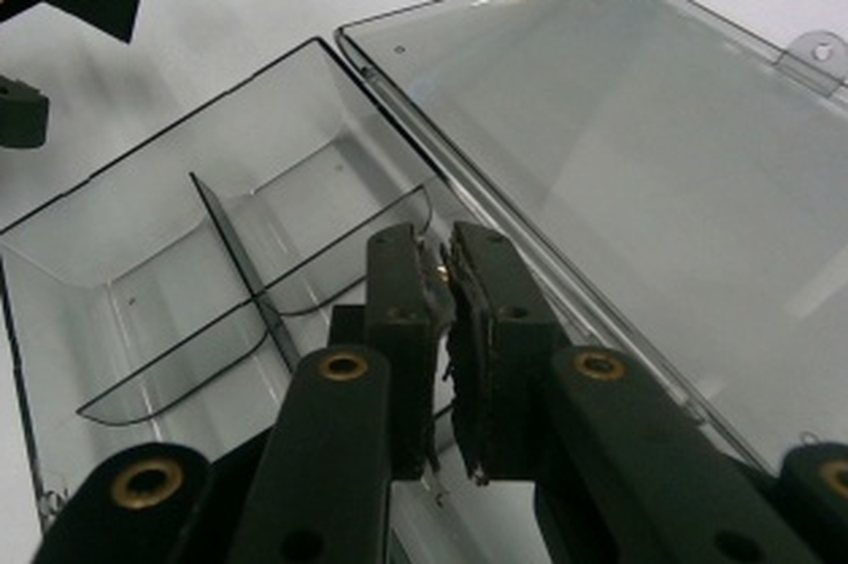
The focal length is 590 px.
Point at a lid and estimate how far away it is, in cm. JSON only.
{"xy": [722, 201], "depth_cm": 17.3}
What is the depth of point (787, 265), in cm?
15.8
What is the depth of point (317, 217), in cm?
20.7
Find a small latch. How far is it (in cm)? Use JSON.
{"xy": [814, 60], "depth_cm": 18.9}
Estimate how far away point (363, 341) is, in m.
0.083
